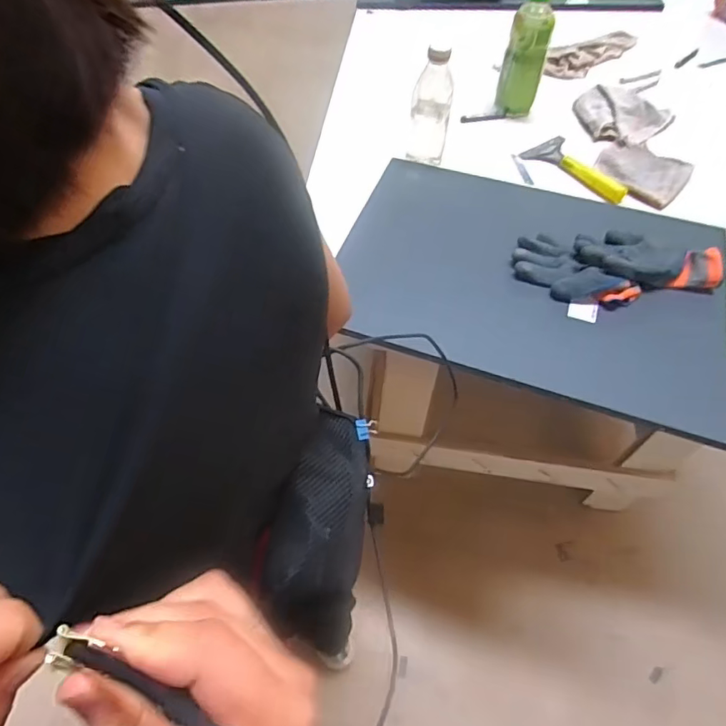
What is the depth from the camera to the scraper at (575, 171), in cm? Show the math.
Opposite edges: (528, 149), (625, 197)
True size parallel to the image plane ≈ 21.3 cm
Size in the image = sqrt((625 - 528)^2 + (197 - 149)^2) = 108 px
Focal length ≈ 530 px
Distance = focal length * true size / size in the image = 530 * 21.3 / 108 = 104.5 cm
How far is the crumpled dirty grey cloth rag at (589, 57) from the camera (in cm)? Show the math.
Opposite edges: (543, 66), (635, 44)
True size parallel to the image plane ≈ 23.3 cm
Size in the image = sqrt((635 - 543)^2 + (66 - 44)^2) = 95 px
Distance = focal length * true size / size in the image = 530 * 23.3 / 95 = 130.0 cm
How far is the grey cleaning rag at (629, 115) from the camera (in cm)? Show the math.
Opposite edges: (572, 108), (673, 121)
True size parallel to the image plane ≈ 21.9 cm
Size in the image = sqrt((673 - 572)^2 + (121 - 108)^2) = 102 px
Distance = focal length * true size / size in the image = 530 * 21.9 / 102 = 113.8 cm
